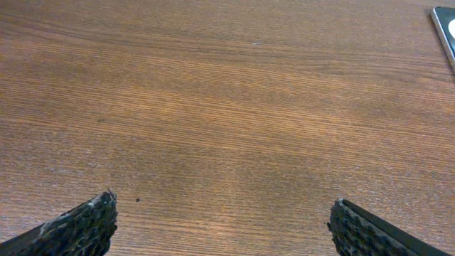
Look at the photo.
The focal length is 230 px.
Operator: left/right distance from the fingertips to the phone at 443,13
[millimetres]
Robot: 279 millimetres right
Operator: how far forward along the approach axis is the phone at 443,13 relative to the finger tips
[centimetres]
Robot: 26.2 centimetres
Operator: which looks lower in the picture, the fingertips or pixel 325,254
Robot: pixel 325,254
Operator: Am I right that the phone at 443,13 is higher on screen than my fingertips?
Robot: yes
